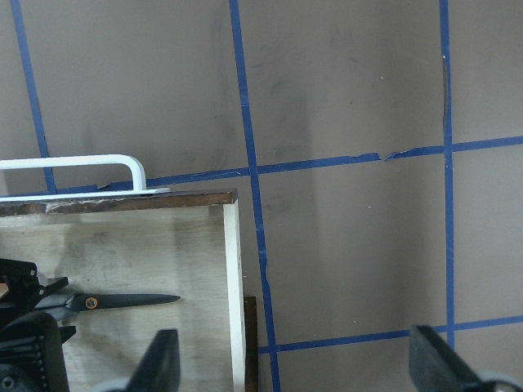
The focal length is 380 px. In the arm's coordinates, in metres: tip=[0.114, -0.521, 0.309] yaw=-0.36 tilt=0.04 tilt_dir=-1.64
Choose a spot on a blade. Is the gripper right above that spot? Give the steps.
Blade: at (82, 302)
Going straight down, the gripper lands at: (271, 211)
Offset right in the image ≈ -0.177 m
Offset up in the image ≈ -0.059 m
Image right, in the arm's axes = (cos(yaw), sin(yaw)) = (cos(-0.36), sin(-0.36)) = (0.936, -0.352)
Image up, in the arm's axes = (-sin(yaw), cos(yaw)) = (0.352, 0.936)
Move = offset right × image right + offset up × image up = -0.177 × (0.936, -0.352) + (-0.059) × (0.352, 0.936) = (-0.186, 0.007) m
Goal = tip + move = (0.114, -0.521) + (-0.186, 0.007) = (-0.072, -0.514) m
Distance to move = √((-0.186)² + 0.007²) = 0.186 m
Lined up (within 0.02 m)? 0.186 ≥ 0.02, so no
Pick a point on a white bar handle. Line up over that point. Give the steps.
White bar handle: at (131, 162)
Going straight down, the gripper lands at: (271, 211)
Offset right in the image ≈ -0.117 m
Offset up in the image ≈ 0.068 m
Image right, in the arm's axes = (cos(yaw), sin(yaw)) = (cos(-0.36), sin(-0.36)) = (0.936, -0.352)
Image up, in the arm's axes = (-sin(yaw), cos(yaw)) = (0.352, 0.936)
Move = offset right × image right + offset up × image up = -0.117 × (0.936, -0.352) + 0.068 × (0.352, 0.936) = (-0.086, 0.105) m
Goal = tip + move = (0.114, -0.521) + (-0.086, 0.105) = (0.028, -0.416) m
Distance to move = √((-0.086)² + 0.105²) = 0.136 m
Lined up before moving (within 0.02 m)? 0.136 ≥ 0.02, so no
